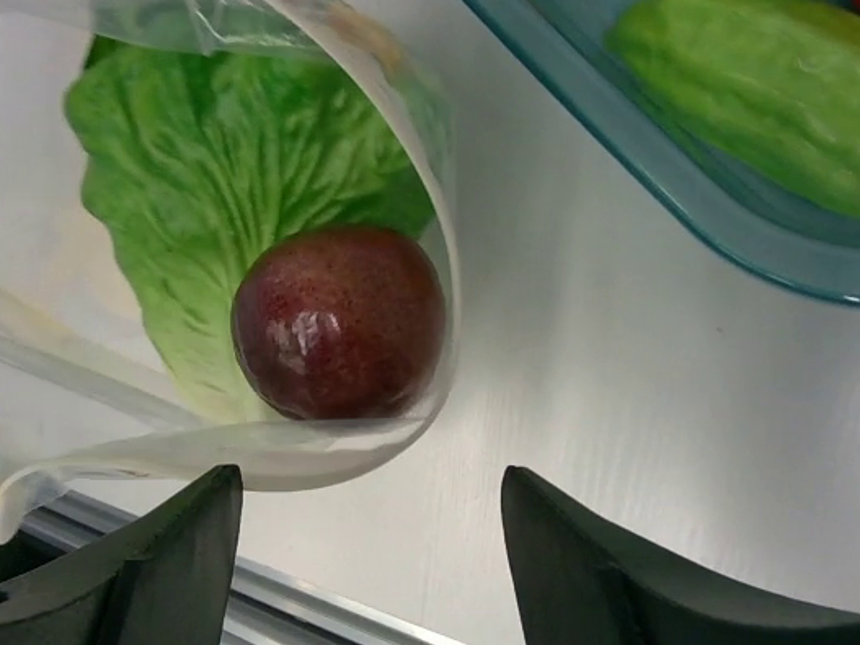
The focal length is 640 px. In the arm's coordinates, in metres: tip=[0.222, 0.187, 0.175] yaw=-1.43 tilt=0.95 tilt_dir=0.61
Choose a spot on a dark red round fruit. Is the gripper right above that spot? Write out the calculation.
Dark red round fruit: at (340, 311)
Spot straight below the gripper: (569, 423)
Offset right in the image ≈ -0.014 m
Offset up in the image ≈ 0.041 m
Image right, in the arm's axes = (cos(yaw), sin(yaw)) = (cos(-1.43), sin(-1.43)) = (0.140, -0.990)
Image up, in the arm's axes = (-sin(yaw), cos(yaw)) = (0.990, 0.140)
Move = offset right * image right + offset up * image up = -0.014 * (0.140, -0.990) + 0.041 * (0.990, 0.140) = (0.039, 0.020) m
Goal = tip + move = (0.222, 0.187) + (0.039, 0.020) = (0.261, 0.207) m
Length of the move = sqrt(0.039^2 + 0.020^2) = 0.044 m
Lined up (within 0.02 m)? 0.044 >= 0.02, so no
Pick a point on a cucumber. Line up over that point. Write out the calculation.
Cucumber: at (782, 82)
Spot straight below the gripper: (569, 423)
Offset right in the image ≈ 0.080 m
Offset up in the image ≈ 0.115 m
Image right, in the arm's axes = (cos(yaw), sin(yaw)) = (cos(-1.43), sin(-1.43)) = (0.140, -0.990)
Image up, in the arm's axes = (-sin(yaw), cos(yaw)) = (0.990, 0.140)
Move = offset right * image right + offset up * image up = 0.080 * (0.140, -0.990) + 0.115 * (0.990, 0.140) = (0.125, -0.063) m
Goal = tip + move = (0.222, 0.187) + (0.125, -0.063) = (0.347, 0.124) m
Length of the move = sqrt(0.125^2 + (-0.063)^2) = 0.140 m
Lined up before moving (within 0.02 m)? 0.140 >= 0.02, so no
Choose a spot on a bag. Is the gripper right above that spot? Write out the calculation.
Bag: at (53, 298)
Spot straight below the gripper: (569, 423)
Offset right in the image ≈ -0.383 m
Offset up in the image ≈ 0.079 m
Image right, in the arm's axes = (cos(yaw), sin(yaw)) = (cos(-1.43), sin(-1.43)) = (0.140, -0.990)
Image up, in the arm's axes = (-sin(yaw), cos(yaw)) = (0.990, 0.140)
Move = offset right * image right + offset up * image up = -0.383 * (0.140, -0.990) + 0.079 * (0.990, 0.140) = (0.025, 0.390) m
Goal = tip + move = (0.222, 0.187) + (0.025, 0.390) = (0.247, 0.577) m
Length of the move = sqrt(0.025^2 + 0.390^2) = 0.391 m
Lined up (within 0.02 m)? 0.391 >= 0.02, so no
